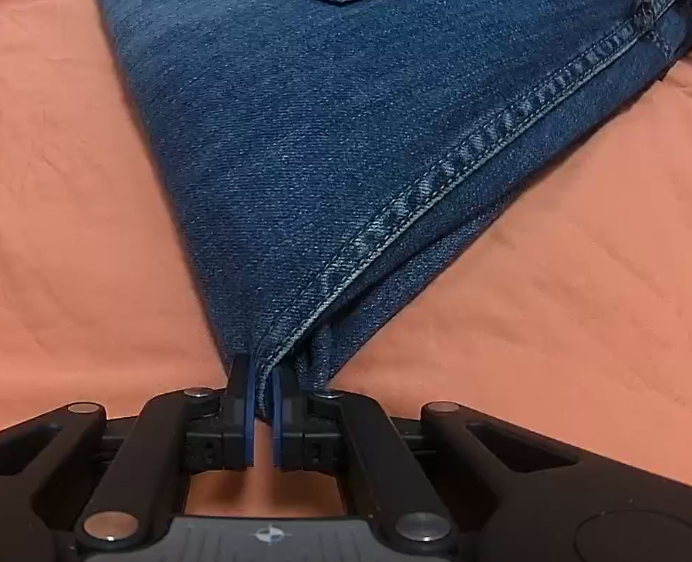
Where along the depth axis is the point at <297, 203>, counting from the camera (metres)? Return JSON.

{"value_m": 0.153}

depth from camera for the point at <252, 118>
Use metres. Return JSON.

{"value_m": 0.167}

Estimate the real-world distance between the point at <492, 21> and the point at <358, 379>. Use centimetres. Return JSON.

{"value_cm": 14.4}

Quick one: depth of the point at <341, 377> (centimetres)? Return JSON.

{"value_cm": 14.7}

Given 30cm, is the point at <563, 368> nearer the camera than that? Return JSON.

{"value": true}

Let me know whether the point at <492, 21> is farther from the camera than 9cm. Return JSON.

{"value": true}

